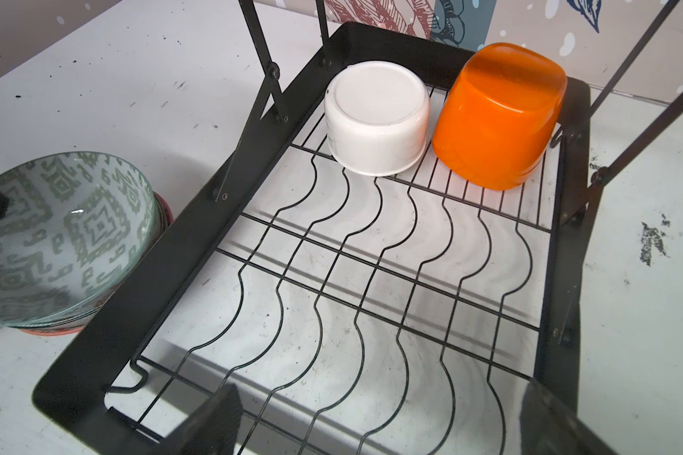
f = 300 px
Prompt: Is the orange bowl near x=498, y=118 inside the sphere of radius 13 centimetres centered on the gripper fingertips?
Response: Nope

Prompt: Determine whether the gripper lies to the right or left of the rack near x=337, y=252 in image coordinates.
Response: right

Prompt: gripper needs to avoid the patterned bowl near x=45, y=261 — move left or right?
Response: right

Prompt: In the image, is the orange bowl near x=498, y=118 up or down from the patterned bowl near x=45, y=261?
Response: up

